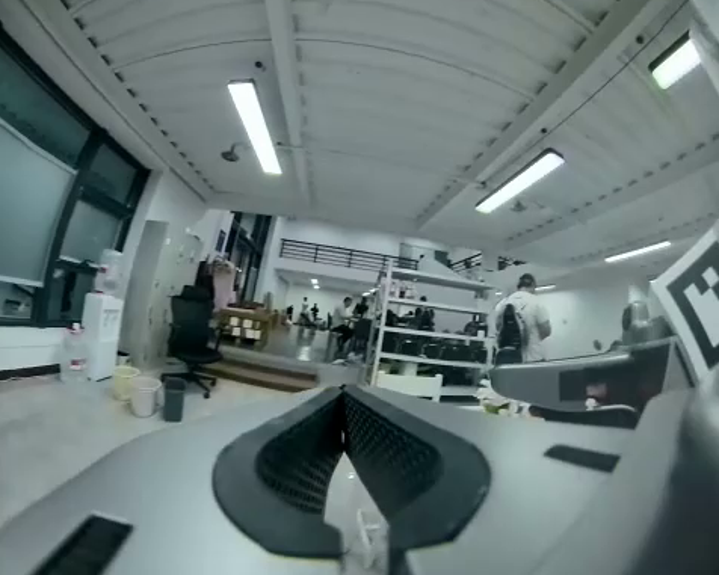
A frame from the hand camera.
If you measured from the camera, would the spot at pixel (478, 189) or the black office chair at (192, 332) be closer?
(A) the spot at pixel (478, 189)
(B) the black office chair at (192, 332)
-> B
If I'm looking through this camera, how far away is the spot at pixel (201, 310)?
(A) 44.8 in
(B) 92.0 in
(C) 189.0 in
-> B
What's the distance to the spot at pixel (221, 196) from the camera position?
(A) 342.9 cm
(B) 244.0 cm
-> A
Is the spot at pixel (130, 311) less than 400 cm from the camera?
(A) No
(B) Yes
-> B
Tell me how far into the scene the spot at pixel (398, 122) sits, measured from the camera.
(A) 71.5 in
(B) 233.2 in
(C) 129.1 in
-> A
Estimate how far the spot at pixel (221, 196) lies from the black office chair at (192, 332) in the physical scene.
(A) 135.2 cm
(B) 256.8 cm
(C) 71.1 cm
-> B
